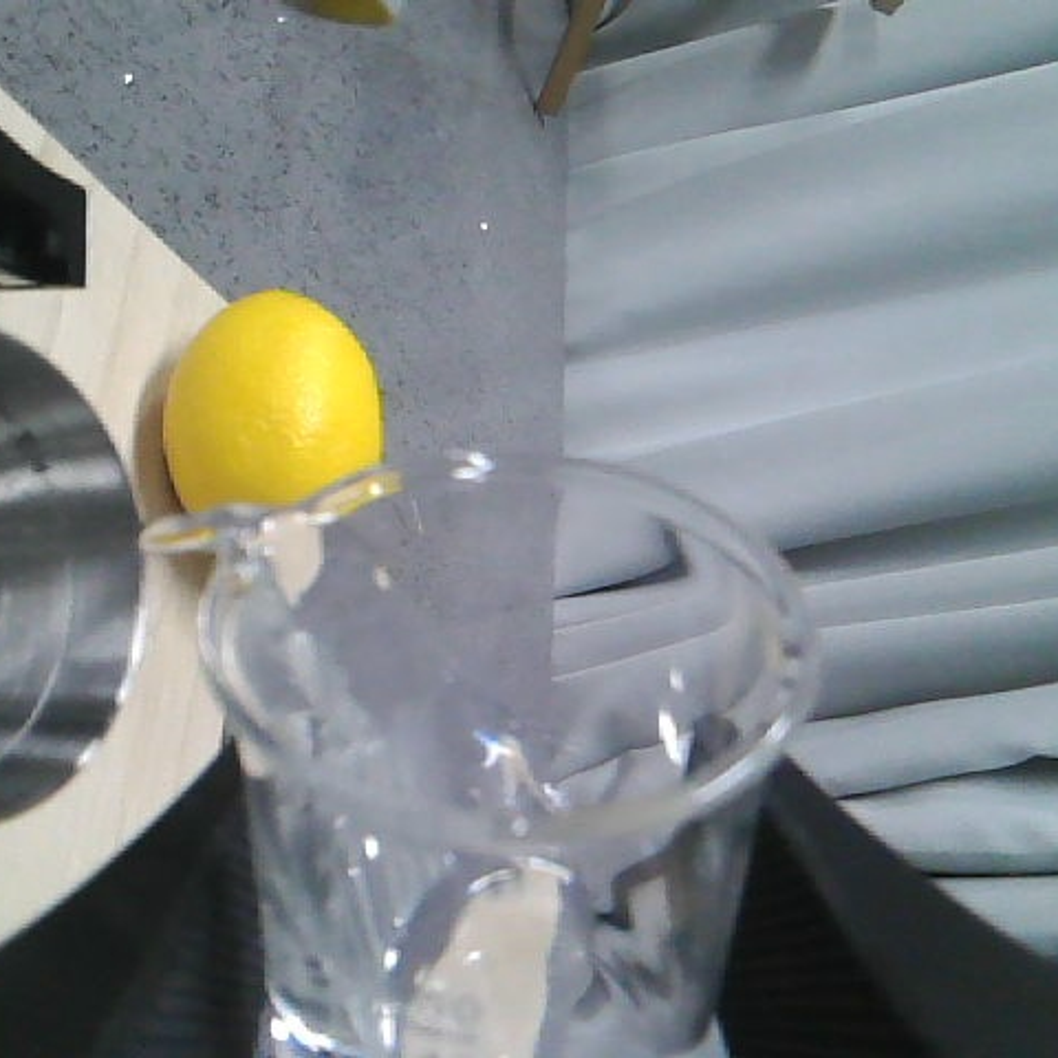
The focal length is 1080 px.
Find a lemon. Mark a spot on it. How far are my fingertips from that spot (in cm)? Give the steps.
Where the fingertips would meet: pixel (512, 798), depth ≈ 11.7 cm
Lemon: pixel (270, 397), depth ≈ 30.7 cm
Forward = object depth - fingertip depth = 30.7 - 11.7 = 19.0 cm
Right of the fingertips ≈ -6.8 cm
Down from the fingertips ≈ -6.2 cm
Total distance = sqrt(forward^2 + right^2 + down^2) = sqrt(19.0^2 + (-6.8)^2 + (-6.2)^2) = 21.1 cm
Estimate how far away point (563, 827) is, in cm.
6.1
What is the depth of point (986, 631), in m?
0.560
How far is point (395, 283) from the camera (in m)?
0.555
